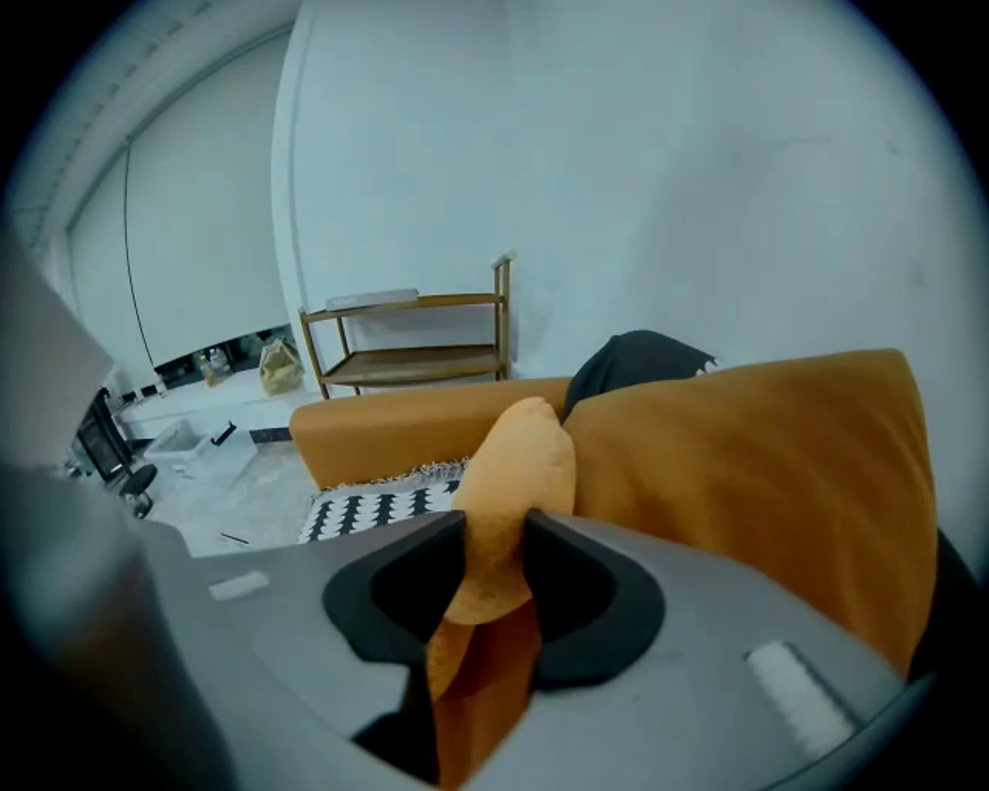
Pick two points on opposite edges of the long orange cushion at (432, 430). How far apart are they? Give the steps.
Real size ≈ 14.0 cm
Edge pixels: (426, 388), (438, 463)
Size in the image = √((438 - 426)² + (463 - 388)²) = 76 px
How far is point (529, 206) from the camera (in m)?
0.758
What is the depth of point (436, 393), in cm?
42.4
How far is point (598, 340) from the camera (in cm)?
51.0
